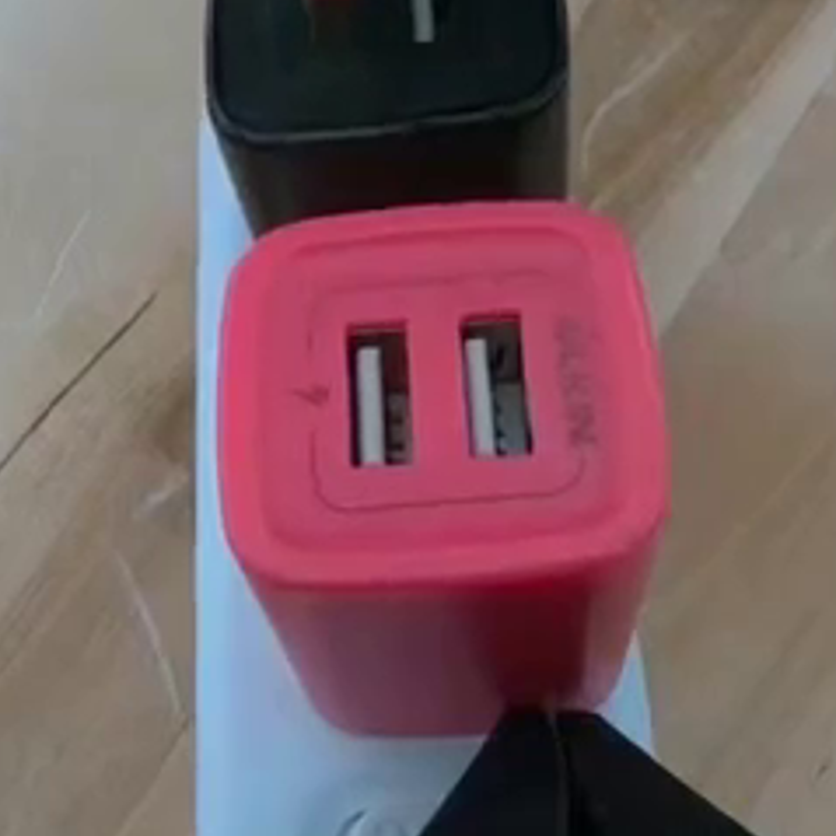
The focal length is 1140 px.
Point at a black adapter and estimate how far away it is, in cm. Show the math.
Pixel: (383, 85)
Edge pixels: (208, 82), (564, 82)
Size in the image = 564 - 208 = 356 px
Actual size ≈ 3.4 cm
Distance = focal length · actual size / size in the image = 1140 · 3.4 / 356 = 10.9 cm
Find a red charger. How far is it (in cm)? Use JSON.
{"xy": [445, 414], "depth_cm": 8.8}
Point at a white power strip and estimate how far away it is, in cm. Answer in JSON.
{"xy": [313, 799], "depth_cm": 12.0}
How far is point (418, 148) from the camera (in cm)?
10.6
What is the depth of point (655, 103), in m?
0.19
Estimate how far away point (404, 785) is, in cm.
11.6
